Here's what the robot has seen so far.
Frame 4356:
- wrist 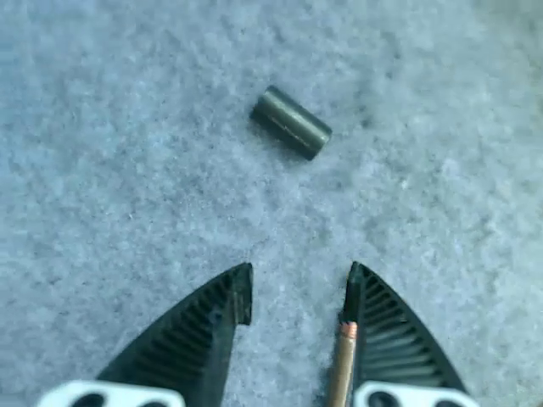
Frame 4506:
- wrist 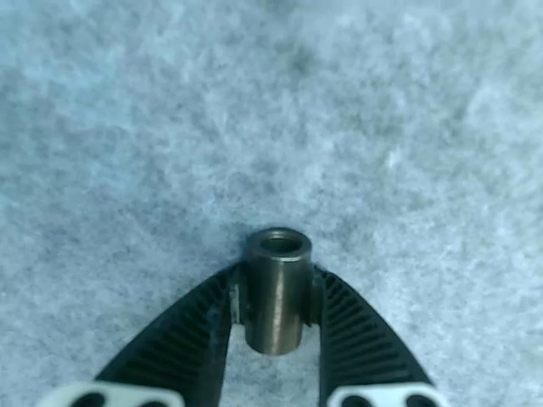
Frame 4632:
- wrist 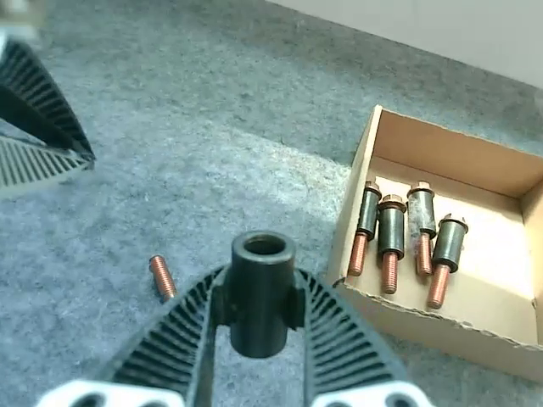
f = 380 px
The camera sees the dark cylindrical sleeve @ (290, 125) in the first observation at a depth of 0.166 meters.
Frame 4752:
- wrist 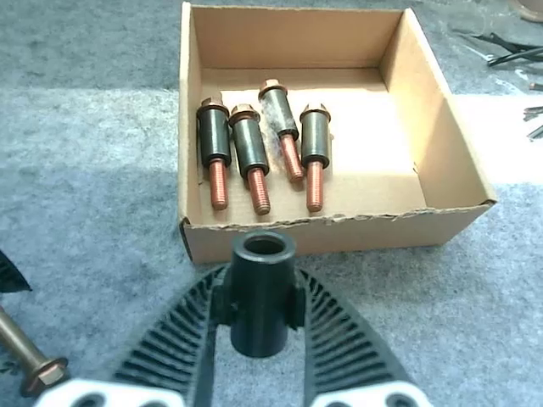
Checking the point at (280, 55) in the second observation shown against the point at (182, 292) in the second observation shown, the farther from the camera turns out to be the point at (182, 292) in the second observation shown.
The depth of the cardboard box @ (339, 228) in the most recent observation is 0.186 meters.
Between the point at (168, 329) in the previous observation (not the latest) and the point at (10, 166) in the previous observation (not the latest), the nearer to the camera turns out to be the point at (168, 329) in the previous observation (not the latest).
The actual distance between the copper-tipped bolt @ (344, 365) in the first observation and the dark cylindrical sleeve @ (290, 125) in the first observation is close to 0.111 meters.
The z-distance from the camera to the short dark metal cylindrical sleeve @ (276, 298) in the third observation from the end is 0.105 meters.
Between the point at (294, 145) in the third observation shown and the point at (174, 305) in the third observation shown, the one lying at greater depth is the point at (294, 145) in the third observation shown.
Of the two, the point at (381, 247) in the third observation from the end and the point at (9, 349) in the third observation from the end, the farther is the point at (9, 349) in the third observation from the end.
